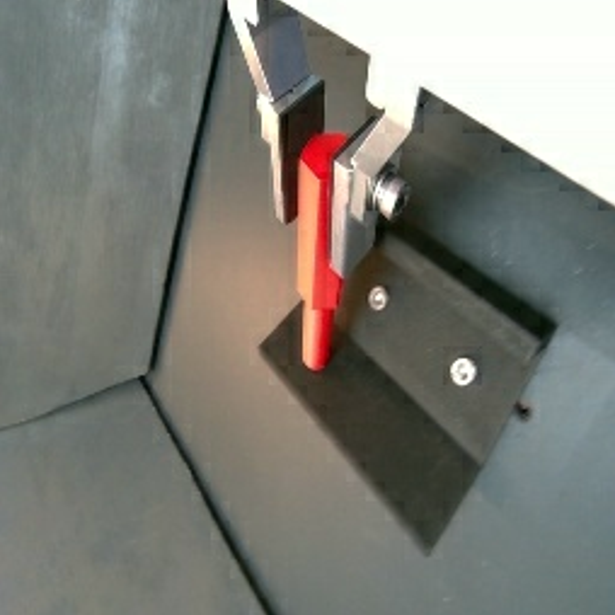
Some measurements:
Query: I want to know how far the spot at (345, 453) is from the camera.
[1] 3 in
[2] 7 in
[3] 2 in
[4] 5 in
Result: 2
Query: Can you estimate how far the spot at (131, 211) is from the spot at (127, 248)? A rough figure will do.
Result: 1 in
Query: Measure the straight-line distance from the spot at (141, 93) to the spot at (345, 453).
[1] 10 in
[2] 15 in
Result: 1
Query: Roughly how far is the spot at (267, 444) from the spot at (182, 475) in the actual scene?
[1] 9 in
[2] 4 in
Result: 2
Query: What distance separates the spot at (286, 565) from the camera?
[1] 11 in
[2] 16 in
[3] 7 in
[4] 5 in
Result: 1
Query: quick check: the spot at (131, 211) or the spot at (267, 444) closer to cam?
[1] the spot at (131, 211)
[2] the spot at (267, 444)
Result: 2
